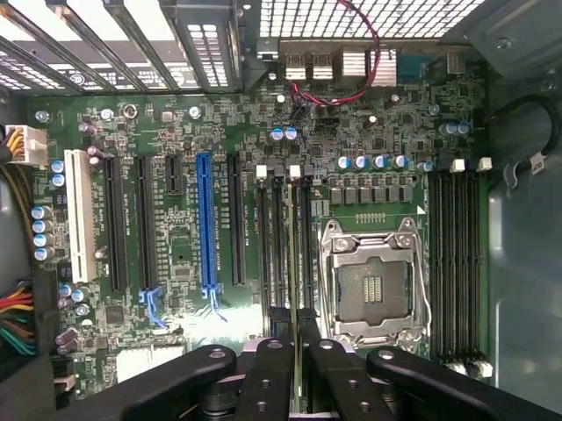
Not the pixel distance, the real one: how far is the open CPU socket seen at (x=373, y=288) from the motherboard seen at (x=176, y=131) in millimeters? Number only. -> 179
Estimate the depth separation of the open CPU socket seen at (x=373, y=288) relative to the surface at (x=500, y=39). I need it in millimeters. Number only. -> 67
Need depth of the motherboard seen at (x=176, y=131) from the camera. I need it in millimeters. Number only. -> 237
